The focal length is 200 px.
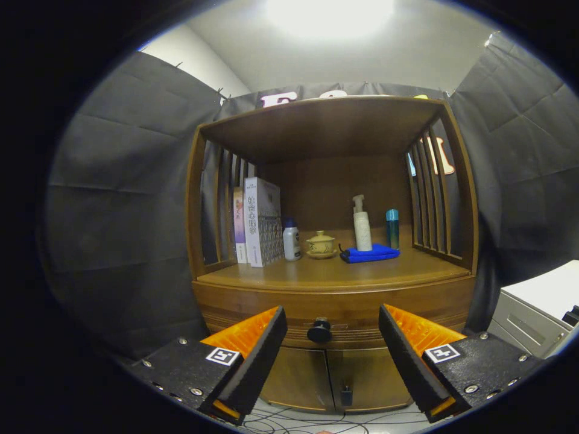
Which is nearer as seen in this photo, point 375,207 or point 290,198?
point 375,207

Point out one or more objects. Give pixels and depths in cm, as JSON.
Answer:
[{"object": "closed drawer", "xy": [336, 304], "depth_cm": 27.0}]

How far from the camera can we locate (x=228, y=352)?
0.070m

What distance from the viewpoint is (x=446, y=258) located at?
1.011 ft

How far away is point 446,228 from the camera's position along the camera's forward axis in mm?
312

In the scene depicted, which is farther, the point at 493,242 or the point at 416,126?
the point at 493,242

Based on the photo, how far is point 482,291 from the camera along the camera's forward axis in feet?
2.044

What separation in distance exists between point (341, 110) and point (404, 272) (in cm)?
39.1

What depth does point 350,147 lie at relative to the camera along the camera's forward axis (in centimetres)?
54.5

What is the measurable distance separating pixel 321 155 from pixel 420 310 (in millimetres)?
576

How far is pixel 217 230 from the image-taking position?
0.463 metres

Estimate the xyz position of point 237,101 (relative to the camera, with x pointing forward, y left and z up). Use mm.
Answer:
(1322, 488, 1079)

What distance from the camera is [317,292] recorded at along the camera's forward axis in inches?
11.28

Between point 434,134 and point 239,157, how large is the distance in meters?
0.545

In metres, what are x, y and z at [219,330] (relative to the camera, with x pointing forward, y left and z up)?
(0.330, 0.161, -0.262)

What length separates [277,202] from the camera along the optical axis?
1.967 feet

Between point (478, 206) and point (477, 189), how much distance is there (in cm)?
11.8

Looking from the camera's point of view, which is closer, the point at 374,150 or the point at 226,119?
the point at 226,119
